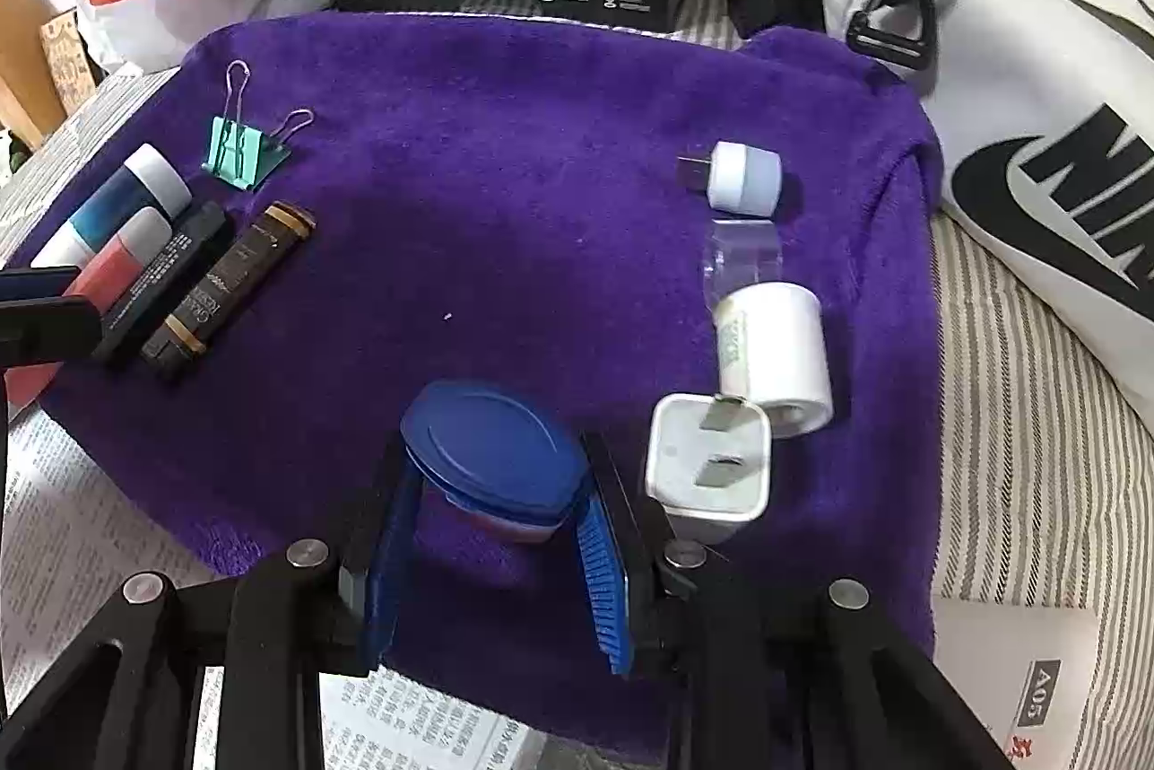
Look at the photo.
> Do you know how wide the blue lid is? No need to be exact.
Roughly 1 in
